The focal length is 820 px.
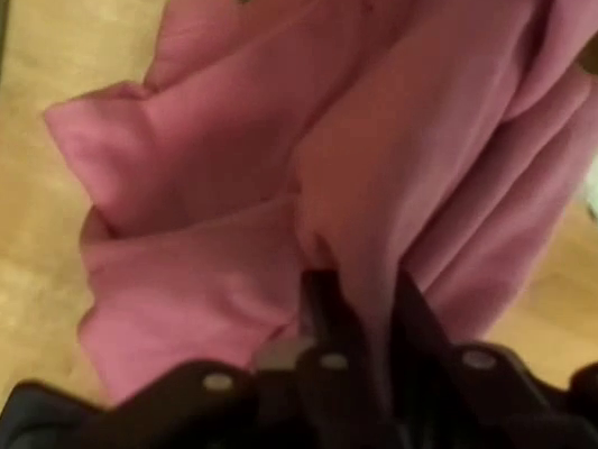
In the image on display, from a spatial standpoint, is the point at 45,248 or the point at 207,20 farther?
the point at 45,248

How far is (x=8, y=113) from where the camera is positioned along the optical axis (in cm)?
32.0

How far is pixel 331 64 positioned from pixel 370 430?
109 mm

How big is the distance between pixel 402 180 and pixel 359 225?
11 millimetres

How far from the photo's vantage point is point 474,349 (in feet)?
0.442

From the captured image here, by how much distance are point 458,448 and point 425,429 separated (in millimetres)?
15

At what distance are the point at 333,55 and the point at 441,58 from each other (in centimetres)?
4.1

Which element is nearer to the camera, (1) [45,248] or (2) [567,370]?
(1) [45,248]

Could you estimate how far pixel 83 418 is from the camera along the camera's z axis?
0.389 m

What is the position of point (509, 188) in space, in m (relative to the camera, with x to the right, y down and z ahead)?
(0.042, -0.007, 0.171)

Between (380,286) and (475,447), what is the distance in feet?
0.142

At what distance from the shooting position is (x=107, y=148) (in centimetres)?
20.8

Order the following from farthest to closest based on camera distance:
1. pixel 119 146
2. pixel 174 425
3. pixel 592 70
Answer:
pixel 592 70 > pixel 119 146 > pixel 174 425

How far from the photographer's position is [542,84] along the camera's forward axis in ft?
0.526

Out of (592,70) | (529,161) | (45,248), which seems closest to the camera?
(529,161)

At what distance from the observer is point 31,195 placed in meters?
0.338

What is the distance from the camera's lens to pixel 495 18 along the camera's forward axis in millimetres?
156

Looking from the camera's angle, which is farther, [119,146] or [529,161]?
[119,146]

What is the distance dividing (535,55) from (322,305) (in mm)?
62

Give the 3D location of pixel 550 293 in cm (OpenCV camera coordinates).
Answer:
(10.6, 2.9, 36.5)

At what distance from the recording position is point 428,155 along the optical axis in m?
0.153

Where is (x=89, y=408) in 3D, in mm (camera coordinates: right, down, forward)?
(-101, 89, 390)

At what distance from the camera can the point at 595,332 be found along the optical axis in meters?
0.374
